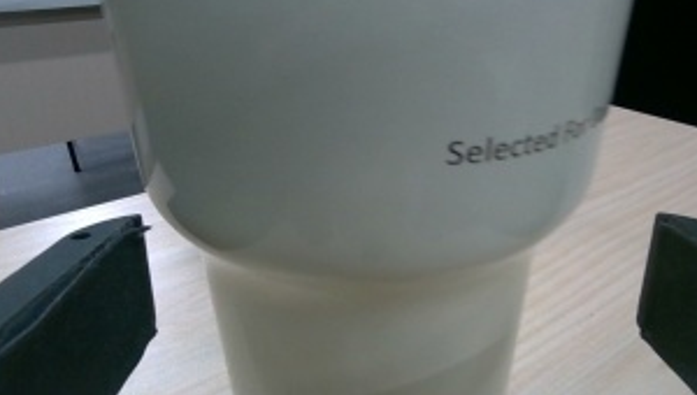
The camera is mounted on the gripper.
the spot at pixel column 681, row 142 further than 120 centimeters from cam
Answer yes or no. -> no
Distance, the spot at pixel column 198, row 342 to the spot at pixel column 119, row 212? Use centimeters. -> 17.5 centimeters
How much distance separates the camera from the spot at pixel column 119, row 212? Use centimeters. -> 39.3 centimeters
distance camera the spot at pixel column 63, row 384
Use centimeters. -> 6.7 centimeters
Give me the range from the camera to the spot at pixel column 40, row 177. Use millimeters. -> 1942 millimeters
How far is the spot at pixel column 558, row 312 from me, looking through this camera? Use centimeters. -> 28.1 centimeters
